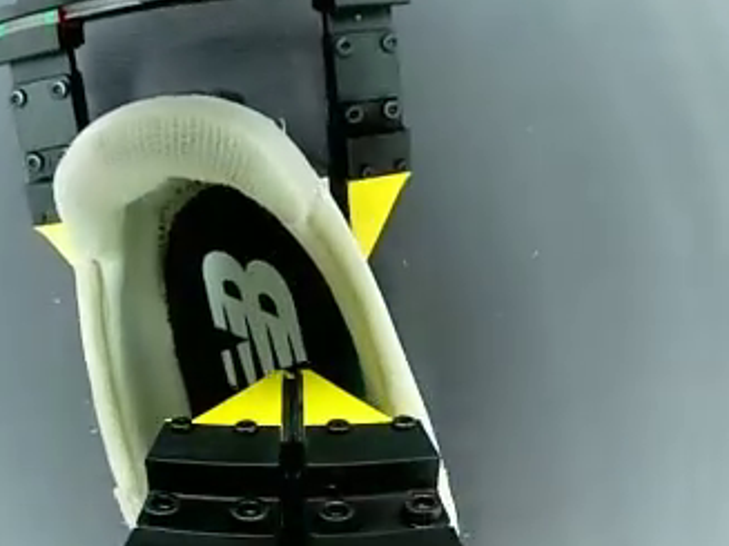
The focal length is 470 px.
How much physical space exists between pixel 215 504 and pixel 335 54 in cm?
11.6

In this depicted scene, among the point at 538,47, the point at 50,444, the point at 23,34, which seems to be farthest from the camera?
the point at 538,47

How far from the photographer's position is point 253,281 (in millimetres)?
141

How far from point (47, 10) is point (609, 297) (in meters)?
0.257

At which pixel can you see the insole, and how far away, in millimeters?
[246, 306], 142 millimeters

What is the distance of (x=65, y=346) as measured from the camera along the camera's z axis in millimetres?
168

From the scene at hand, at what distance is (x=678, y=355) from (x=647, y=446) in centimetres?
5.4

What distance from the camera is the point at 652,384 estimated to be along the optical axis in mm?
222

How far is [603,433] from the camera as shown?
215 millimetres

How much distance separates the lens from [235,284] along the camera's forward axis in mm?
142

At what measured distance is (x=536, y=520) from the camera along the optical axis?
0.208m

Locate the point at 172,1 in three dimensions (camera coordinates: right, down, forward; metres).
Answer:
(-0.050, -0.071, 0.102)

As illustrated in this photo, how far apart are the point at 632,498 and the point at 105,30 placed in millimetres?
373

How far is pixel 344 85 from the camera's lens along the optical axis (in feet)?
0.418

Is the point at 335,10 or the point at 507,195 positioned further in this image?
the point at 507,195

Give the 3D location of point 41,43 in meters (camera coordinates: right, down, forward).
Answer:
(-0.089, -0.061, 0.096)

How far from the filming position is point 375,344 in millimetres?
108

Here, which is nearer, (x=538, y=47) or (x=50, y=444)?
(x=50, y=444)
